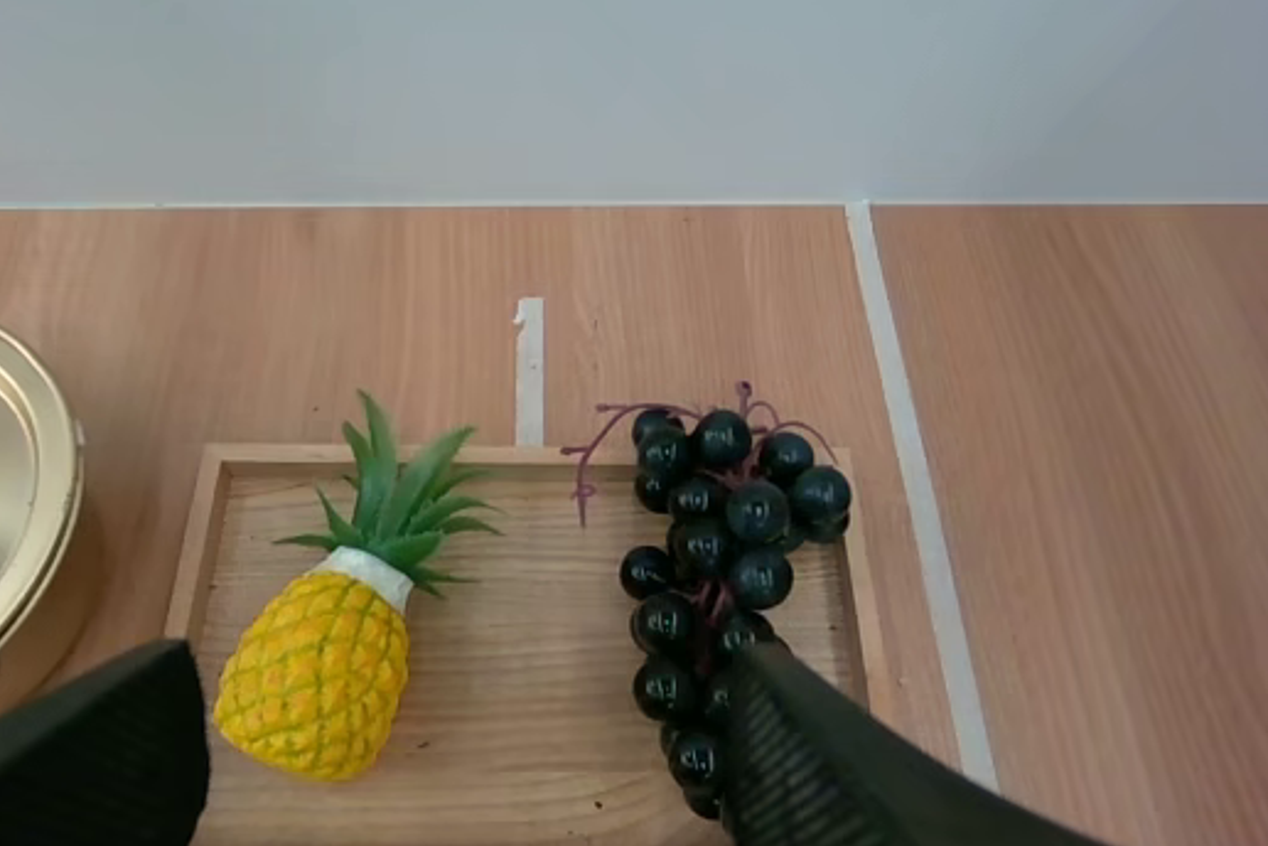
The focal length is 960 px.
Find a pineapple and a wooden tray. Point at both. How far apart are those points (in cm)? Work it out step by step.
Pineapple: at (313, 682), depth ≈ 29.4 cm
Wooden tray: at (522, 773), depth ≈ 33.6 cm
Difference in the image plane ≈ 7.6 cm
Depth difference = 33.6 - 29.4 = 4.2 cm
Distance = √(difference in the image plane² + depth difference²) = √(7.6² + 4.2²) = 8.7 cm
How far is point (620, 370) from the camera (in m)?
0.43
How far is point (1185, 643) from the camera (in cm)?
37.0
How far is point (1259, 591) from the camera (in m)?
0.38
